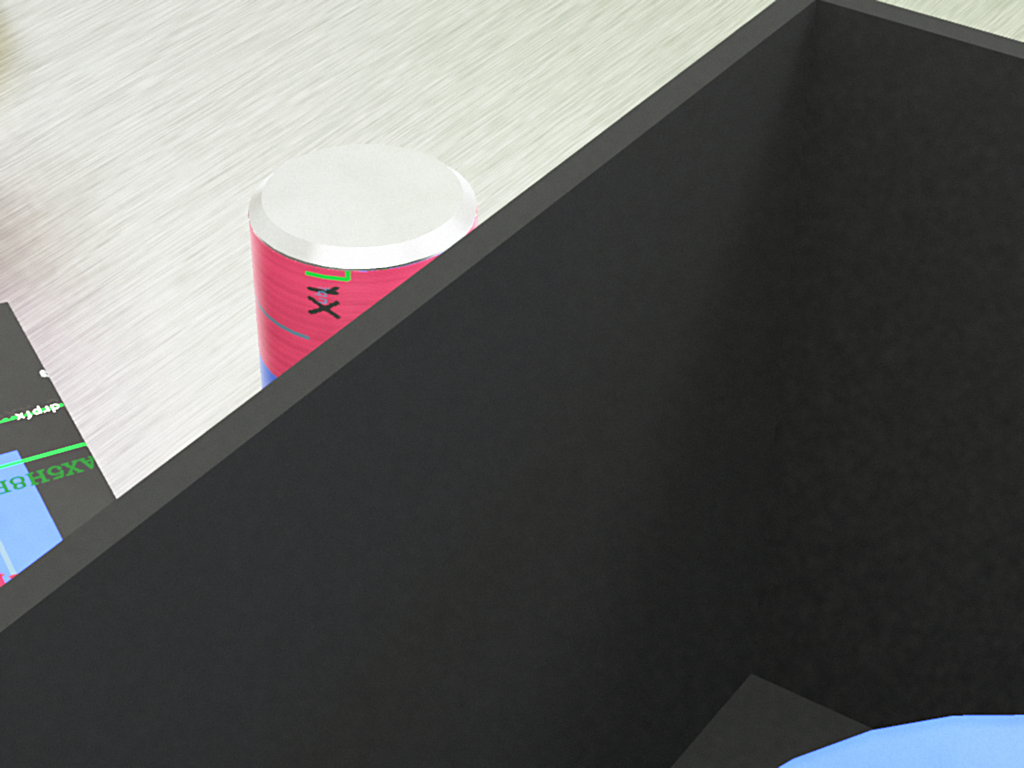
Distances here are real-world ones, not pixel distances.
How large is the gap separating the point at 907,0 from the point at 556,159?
0.721 feet

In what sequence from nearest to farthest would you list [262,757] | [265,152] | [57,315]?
[262,757] → [57,315] → [265,152]

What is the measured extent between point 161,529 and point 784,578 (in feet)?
0.941

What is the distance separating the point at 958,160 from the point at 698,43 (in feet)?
1.537

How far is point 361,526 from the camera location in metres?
0.417

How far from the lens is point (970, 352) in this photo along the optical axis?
53.7 centimetres

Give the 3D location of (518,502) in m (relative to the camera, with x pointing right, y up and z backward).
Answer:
(0.001, -0.026, -0.471)

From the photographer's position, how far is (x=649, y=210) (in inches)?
18.74

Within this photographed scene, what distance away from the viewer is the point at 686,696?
0.601 m

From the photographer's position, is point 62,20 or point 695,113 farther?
point 62,20

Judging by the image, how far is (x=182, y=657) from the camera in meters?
0.380

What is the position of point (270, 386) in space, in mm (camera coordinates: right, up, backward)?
(-43, 0, -387)

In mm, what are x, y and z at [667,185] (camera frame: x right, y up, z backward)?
(34, 44, -479)

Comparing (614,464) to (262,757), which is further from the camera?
(614,464)

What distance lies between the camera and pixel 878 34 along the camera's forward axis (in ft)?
1.666

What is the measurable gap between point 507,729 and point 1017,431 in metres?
0.148

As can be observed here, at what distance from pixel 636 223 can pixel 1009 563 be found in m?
0.158

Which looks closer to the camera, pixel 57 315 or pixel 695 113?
pixel 695 113

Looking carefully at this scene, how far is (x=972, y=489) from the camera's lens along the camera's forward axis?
558mm

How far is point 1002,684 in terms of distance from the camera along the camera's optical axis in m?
0.586

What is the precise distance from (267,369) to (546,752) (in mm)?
169

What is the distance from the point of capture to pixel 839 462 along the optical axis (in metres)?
0.580

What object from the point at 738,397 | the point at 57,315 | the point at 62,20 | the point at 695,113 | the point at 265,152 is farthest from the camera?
the point at 62,20
